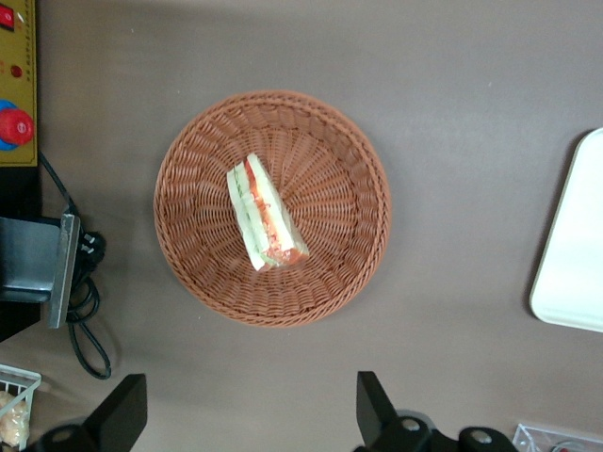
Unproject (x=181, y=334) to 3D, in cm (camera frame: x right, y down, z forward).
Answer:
(-18.4, 15.6, 54.6)

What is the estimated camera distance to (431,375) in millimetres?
537

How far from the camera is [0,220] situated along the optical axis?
44.2 centimetres

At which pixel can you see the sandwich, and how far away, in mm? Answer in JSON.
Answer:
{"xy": [264, 216], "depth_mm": 405}

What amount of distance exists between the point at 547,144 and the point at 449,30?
0.19 m

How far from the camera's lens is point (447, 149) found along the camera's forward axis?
0.48 m

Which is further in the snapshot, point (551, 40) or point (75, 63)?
point (75, 63)

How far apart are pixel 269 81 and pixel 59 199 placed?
0.34 meters

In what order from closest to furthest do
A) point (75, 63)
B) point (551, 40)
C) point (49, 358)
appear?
point (551, 40), point (75, 63), point (49, 358)

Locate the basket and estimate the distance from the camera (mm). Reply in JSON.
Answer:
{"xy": [349, 169], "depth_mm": 471}

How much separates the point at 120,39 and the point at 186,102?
115mm

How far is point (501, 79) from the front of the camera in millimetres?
457

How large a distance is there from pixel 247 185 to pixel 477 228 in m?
0.31

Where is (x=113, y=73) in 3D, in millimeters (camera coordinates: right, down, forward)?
(-252, -208, 481)

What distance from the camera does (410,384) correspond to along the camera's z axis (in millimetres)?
541

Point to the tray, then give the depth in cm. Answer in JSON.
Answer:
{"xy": [575, 255], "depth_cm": 48.9}

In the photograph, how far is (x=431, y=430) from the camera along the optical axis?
10.4cm

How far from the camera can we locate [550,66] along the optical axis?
45.2 centimetres

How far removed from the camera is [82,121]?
494 millimetres

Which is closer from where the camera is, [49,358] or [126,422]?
[126,422]
